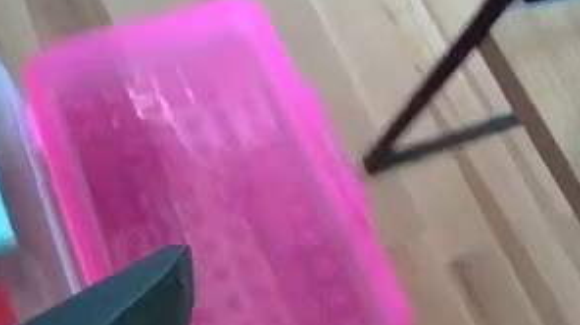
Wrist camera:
Operator: Give me the range from the camera to the spot at pixel (x=359, y=304). Answer in centimeters. Roughly is fine. Number only.
Robot: 35
Operator: I want the one farther from the camera, the spot at pixel (x=398, y=47) or the spot at pixel (x=390, y=226).
Robot: spot at pixel (x=398, y=47)
Operator: How far is it from the spot at pixel (x=243, y=181) over to the spot at pixel (x=390, y=226)? Answer in centimeters. Roughly is fine. Number only.
Robot: 9
Operator: The spot at pixel (x=506, y=143) and the spot at pixel (x=153, y=312): which of them is farther from the lens?
Robot: spot at pixel (x=506, y=143)
Operator: how far away is the spot at pixel (x=359, y=304) from the spot at pixel (x=398, y=47)
Answer in centimeters. Roughly is fine. Number only.
Robot: 19
Operator: How far is the spot at pixel (x=153, y=312) away from the spot at pixel (x=424, y=208)? Answer in centimeters. Roughly is fine. Number only.
Robot: 32
Operator: Tell me if the spot at pixel (x=424, y=208) is beyond 20 cm from the camera. Write 1 for yes and 0 for no.
Robot: 1
Operator: depth of the spot at pixel (x=243, y=181)
Answer in centimeters. Roughly is fine. Number only.
Robot: 37
